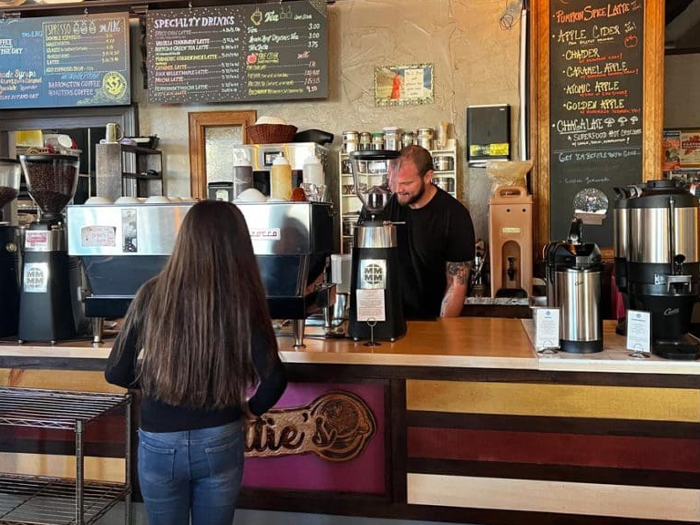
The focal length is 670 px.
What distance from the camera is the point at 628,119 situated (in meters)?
4.16

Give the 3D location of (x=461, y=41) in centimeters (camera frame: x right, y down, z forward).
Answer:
(77, -152, 457)

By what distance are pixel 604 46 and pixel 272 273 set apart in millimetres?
2989

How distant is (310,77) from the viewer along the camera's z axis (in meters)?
4.59

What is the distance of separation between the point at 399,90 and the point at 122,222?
112 inches

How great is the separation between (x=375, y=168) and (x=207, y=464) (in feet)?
8.51

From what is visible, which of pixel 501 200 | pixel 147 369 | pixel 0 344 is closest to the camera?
pixel 147 369

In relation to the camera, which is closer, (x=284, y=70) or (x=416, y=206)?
(x=416, y=206)

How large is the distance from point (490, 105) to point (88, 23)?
2.96m

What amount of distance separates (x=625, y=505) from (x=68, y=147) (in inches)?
177

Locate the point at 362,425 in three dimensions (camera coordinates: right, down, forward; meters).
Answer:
(0.04, 0.52, 2.17)

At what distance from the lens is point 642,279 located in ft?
6.75

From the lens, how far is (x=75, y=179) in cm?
248

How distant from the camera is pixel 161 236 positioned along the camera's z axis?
7.25 feet

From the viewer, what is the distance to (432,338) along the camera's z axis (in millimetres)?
2366

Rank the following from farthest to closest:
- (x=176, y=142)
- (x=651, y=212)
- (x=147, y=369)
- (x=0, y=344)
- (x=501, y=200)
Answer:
(x=176, y=142) > (x=501, y=200) > (x=0, y=344) > (x=651, y=212) > (x=147, y=369)

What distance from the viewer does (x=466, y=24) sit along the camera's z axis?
4554 millimetres

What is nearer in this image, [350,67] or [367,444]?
[367,444]

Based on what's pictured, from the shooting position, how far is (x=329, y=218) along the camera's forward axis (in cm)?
238

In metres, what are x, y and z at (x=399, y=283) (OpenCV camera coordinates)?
(0.17, 0.07, 2.33)

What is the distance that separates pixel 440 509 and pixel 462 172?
9.53ft

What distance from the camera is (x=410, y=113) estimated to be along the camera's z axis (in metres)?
4.64

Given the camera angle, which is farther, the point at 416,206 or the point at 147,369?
the point at 416,206
